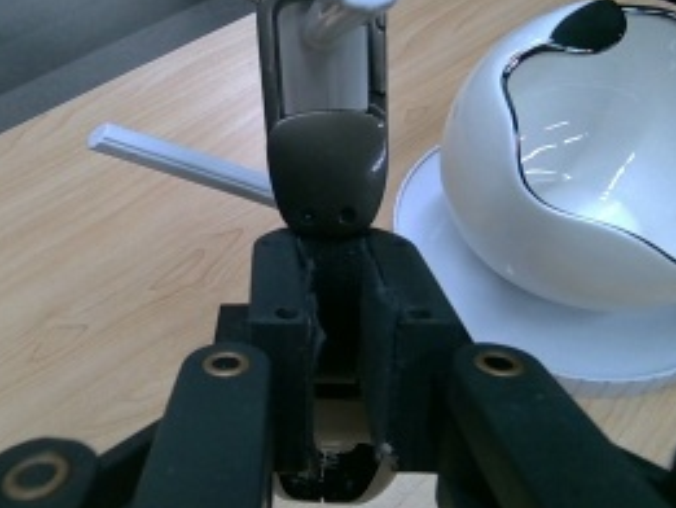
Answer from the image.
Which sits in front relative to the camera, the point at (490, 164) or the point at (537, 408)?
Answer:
point at (537, 408)
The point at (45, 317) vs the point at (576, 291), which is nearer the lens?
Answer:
point at (576, 291)
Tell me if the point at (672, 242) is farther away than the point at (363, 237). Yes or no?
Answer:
Yes
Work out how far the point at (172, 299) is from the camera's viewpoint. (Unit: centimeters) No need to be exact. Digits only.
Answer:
29
